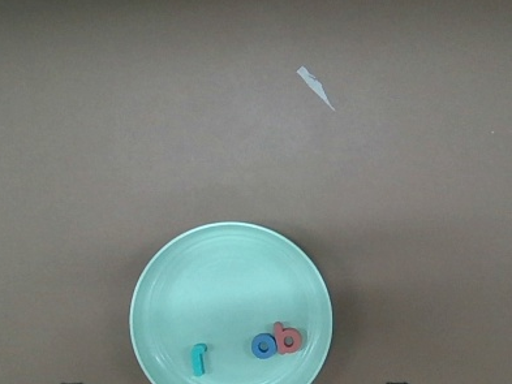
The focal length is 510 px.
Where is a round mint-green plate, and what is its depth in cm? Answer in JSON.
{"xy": [231, 279], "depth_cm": 51.2}
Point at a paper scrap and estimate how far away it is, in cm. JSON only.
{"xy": [312, 81], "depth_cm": 50.3}
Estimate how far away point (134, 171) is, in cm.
51.0
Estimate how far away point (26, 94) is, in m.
0.51
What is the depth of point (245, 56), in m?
0.50
